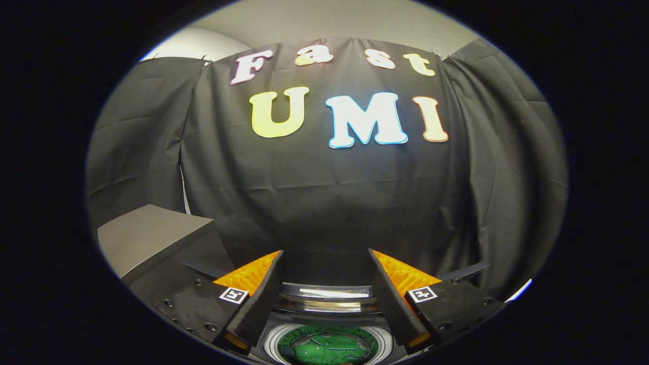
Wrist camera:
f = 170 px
What's the depth of the point at [228, 111] in this frame? No need to be exact. Tell me briefly.
Answer:
70 cm from the camera.
what depth is the point at [340, 106] at
No need to be exact. Tell me briefly.
Answer:
Close to 69 cm.
Give the depth of the point at [217, 160] relative to the camera. No need to be exact. Tell me briefly.
Answer:
Maybe 73 cm.
